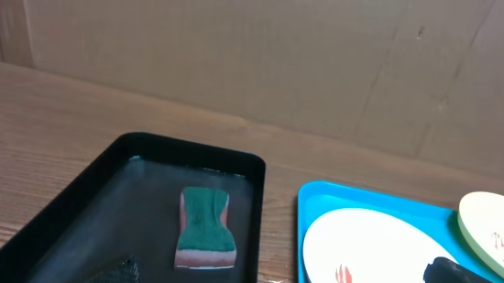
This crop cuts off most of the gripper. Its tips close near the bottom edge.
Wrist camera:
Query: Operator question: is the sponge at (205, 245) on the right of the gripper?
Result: no
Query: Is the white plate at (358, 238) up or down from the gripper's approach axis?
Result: down
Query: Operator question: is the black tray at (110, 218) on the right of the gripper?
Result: no
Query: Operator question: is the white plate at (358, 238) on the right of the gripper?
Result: yes
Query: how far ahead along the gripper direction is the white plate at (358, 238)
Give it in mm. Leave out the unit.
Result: 215
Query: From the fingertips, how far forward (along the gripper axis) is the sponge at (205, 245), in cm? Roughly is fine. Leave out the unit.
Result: 14
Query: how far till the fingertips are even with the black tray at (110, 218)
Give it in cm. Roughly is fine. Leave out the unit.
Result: 18
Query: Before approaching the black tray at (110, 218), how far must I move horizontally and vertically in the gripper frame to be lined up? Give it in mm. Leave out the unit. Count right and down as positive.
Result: (-177, 108)
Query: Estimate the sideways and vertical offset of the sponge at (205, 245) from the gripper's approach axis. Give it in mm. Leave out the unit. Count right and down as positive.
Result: (-72, 114)
